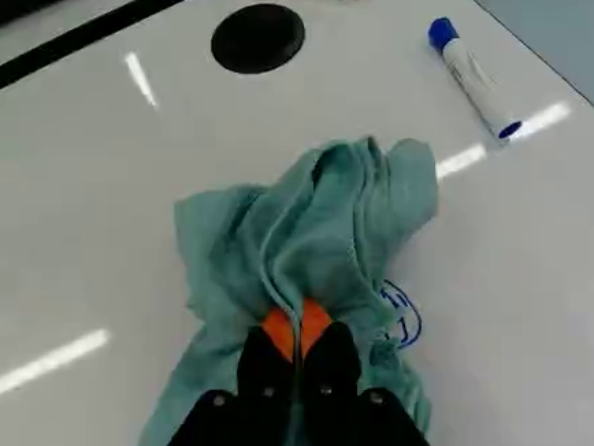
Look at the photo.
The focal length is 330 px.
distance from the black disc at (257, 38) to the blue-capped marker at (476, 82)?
~19.8 cm

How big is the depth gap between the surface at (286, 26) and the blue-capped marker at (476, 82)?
6.1 cm farther.

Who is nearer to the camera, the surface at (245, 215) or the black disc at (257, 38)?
That's the surface at (245, 215).

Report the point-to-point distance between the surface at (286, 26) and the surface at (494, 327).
That's roughly 31.4 cm.

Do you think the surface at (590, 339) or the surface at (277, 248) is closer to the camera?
The surface at (277, 248) is closer.

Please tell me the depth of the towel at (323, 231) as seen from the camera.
14.5 cm from the camera.

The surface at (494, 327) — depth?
It's 20.1 cm away.

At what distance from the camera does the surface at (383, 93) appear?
About 28.9 cm from the camera.

